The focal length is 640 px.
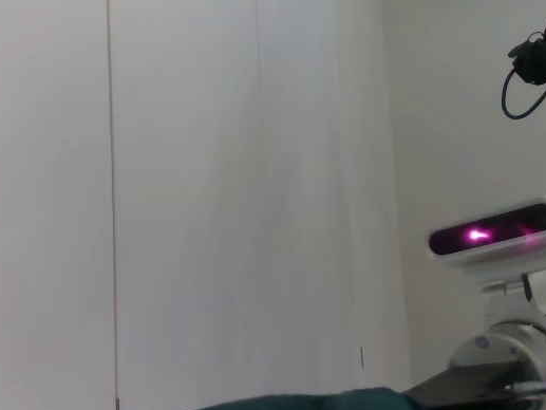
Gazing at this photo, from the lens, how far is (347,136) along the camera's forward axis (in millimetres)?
1351

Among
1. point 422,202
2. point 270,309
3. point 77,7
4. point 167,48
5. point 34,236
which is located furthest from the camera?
point 422,202

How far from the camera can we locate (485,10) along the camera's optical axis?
160.1cm

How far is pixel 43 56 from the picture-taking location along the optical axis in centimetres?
60.2

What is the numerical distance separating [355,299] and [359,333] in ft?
0.22

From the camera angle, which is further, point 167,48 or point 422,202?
point 422,202

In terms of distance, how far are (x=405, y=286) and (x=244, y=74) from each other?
0.84 metres

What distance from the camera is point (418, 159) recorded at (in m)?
1.63

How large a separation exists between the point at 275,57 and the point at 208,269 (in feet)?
1.40

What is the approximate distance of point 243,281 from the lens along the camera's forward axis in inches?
34.45

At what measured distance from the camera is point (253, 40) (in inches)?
39.56

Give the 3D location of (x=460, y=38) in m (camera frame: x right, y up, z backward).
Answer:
(0.466, 0.413, -1.619)

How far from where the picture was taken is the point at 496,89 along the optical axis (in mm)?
1560

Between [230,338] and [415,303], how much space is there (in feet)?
2.80

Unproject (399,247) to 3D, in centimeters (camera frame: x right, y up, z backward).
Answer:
(31.5, -10.7, -160.6)

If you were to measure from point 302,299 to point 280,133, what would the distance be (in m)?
0.27

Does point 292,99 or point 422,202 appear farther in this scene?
point 422,202

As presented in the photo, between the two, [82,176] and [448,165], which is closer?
[82,176]

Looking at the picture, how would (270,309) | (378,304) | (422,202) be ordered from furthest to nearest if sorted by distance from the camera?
(422,202) → (378,304) → (270,309)

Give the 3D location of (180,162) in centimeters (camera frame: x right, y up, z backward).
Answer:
(-11.2, 5.2, -77.6)

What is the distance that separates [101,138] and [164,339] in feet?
0.74

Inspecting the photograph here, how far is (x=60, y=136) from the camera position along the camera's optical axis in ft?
1.99

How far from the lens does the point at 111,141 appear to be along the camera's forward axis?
67.0 cm
